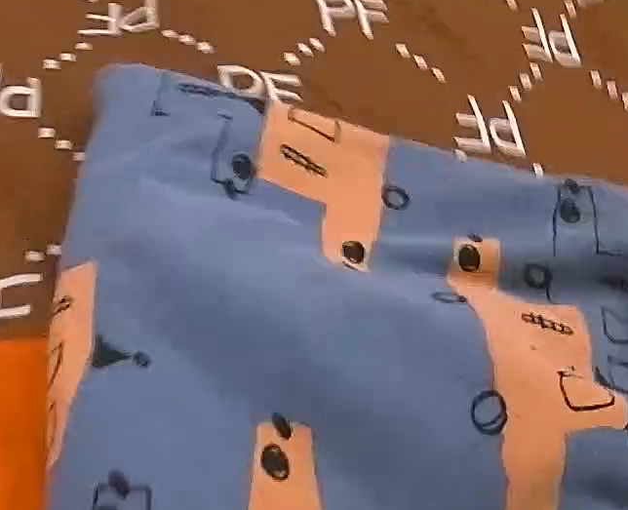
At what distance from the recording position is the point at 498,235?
0.206 m

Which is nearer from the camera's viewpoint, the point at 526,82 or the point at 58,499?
the point at 58,499

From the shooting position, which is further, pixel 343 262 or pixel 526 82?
pixel 526 82

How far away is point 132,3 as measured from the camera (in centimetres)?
29.9

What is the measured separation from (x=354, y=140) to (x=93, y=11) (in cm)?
14.6

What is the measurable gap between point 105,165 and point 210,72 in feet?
0.298

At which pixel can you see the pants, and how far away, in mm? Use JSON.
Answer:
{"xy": [333, 378], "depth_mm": 159}

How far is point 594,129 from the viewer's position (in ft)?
1.019

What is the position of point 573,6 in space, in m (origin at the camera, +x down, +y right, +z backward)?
(-0.129, 0.135, -0.340)

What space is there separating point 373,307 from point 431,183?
6.4cm

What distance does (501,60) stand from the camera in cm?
31.5

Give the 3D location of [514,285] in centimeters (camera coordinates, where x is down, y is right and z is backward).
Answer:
(0.7, 5.6, -19.8)

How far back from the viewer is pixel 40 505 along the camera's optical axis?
5.75 inches

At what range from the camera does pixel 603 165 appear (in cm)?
30.3

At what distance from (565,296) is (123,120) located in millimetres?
136

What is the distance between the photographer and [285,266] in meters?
0.180

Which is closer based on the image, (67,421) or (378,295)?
(67,421)

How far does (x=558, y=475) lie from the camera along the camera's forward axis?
0.153 meters
